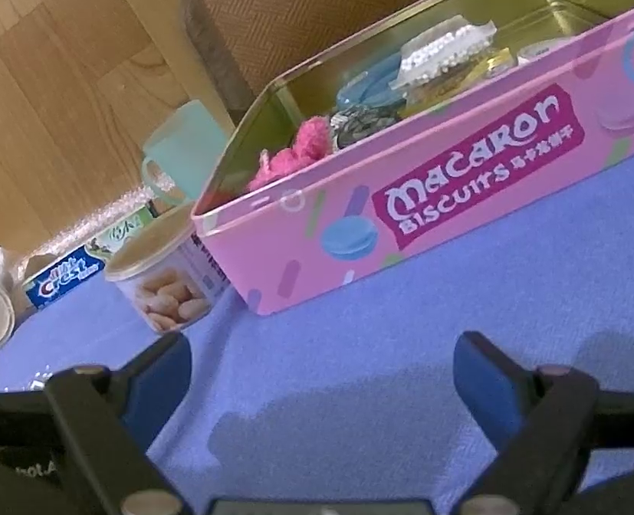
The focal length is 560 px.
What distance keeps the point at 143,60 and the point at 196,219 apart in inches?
15.56

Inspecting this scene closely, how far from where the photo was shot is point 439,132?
9.67 inches

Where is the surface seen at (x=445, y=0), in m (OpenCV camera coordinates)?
(0.120, -0.238, 0.483)

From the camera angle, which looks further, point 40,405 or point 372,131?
point 372,131

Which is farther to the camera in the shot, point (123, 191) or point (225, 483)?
point (123, 191)

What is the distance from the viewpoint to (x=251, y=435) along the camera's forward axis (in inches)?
9.48

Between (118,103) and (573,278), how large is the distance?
564 mm

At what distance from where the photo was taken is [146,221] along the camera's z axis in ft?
1.994

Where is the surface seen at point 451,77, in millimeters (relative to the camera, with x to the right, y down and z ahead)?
(93, -123, 372)

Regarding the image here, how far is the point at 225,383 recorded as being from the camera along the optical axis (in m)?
0.282

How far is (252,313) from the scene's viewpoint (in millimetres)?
327

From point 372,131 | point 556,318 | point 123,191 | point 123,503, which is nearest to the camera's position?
point 123,503

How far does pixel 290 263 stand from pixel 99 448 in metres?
0.225

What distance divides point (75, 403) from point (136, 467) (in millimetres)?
24

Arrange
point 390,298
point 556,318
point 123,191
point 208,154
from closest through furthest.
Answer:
point 556,318, point 390,298, point 208,154, point 123,191

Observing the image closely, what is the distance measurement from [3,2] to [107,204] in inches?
11.26

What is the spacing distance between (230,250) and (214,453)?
106 mm

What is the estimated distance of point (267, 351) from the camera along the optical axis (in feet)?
0.941

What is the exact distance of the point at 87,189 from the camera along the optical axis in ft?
2.199

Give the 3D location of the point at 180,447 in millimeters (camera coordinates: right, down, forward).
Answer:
(-65, 92, 258)

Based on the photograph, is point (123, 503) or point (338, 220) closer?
point (123, 503)

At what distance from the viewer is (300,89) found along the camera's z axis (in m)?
0.538

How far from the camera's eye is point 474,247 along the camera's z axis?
264 millimetres
